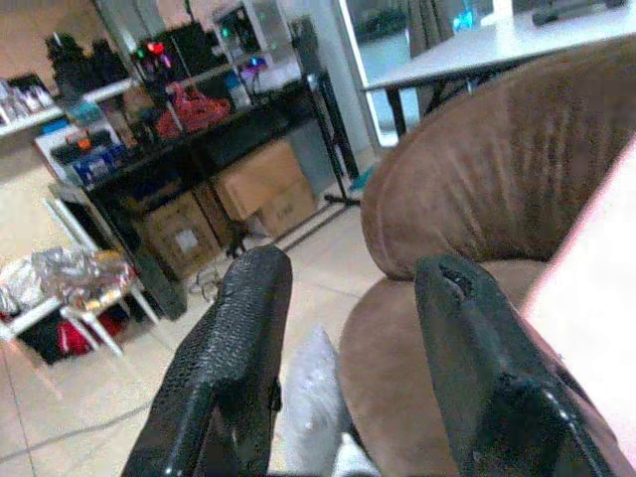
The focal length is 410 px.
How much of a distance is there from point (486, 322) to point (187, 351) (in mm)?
50

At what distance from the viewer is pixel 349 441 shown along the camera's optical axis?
0.644 meters

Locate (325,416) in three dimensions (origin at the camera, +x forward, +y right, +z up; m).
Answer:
(0.683, 0.007, -0.303)

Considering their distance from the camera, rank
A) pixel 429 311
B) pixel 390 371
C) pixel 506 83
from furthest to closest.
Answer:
pixel 506 83, pixel 390 371, pixel 429 311

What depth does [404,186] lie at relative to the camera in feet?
2.652

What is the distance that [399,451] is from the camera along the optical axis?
1.816ft

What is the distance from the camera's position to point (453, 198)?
0.802 meters

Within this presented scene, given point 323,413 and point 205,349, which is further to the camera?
point 323,413

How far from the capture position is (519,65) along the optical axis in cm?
84.6

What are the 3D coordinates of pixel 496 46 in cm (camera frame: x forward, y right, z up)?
(102.2, 44.5, 48.8)

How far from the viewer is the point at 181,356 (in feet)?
0.210

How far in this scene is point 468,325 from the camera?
0.071 meters

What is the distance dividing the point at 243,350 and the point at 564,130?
2.572 feet

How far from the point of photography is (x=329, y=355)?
798 mm

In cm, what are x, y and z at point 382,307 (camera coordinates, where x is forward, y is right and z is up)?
(80.8, 12.1, -13.9)

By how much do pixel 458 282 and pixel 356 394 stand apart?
0.641 m

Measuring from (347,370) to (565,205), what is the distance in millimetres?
482

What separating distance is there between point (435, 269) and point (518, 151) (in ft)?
2.489

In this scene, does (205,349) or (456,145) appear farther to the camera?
(456,145)

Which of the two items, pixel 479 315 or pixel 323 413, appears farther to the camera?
pixel 323 413

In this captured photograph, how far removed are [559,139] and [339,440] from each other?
638 millimetres

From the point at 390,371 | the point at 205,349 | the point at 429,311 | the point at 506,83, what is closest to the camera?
the point at 205,349

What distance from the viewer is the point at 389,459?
0.565 m
